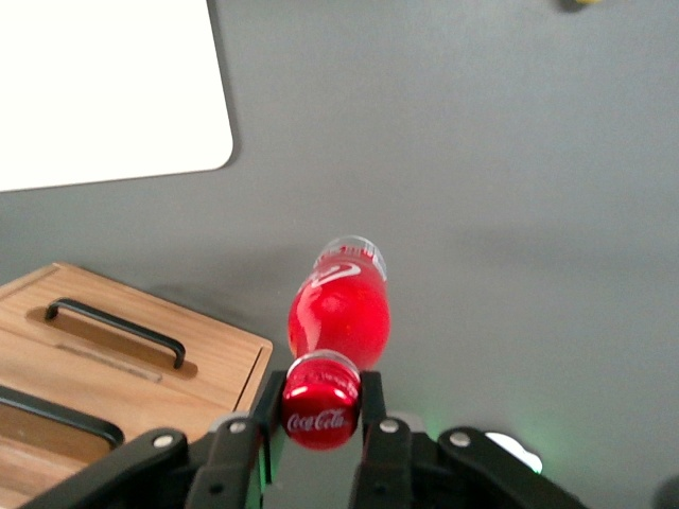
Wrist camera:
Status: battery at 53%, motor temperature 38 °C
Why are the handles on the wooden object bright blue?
The handles on the wooden object are actually black, not blue.
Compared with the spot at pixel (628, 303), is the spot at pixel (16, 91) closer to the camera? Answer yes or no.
yes
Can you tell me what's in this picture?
A black gripper is at a red Coca-Cola bottle over a grey surface, with a wooden object with black handles on the left and a white panel in the upper left corner.
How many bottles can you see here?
There is one bottle.
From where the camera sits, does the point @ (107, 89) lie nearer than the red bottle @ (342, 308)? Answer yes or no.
no
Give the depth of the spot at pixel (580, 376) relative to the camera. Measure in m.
0.648
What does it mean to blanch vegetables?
Boil them briefly, then cool them in ice water.
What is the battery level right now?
53%
